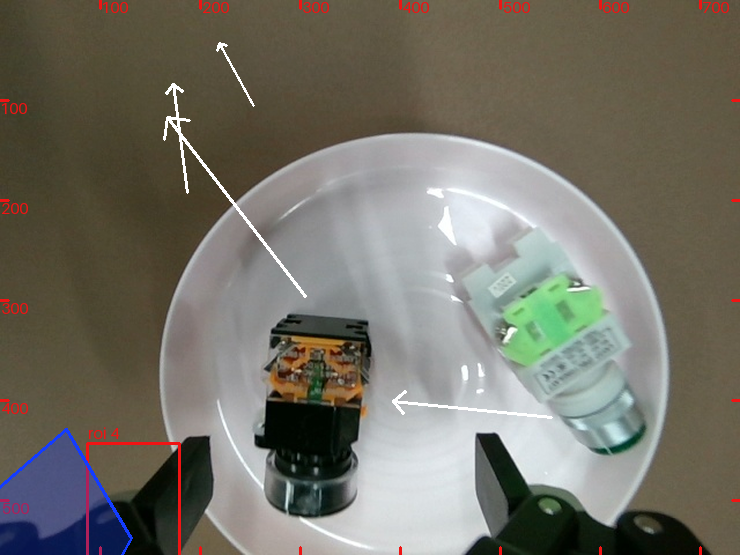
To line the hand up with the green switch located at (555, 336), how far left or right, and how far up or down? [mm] 70 mm right; 43 mm up
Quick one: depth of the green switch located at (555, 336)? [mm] approximately 145 mm
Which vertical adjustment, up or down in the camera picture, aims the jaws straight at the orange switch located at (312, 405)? up
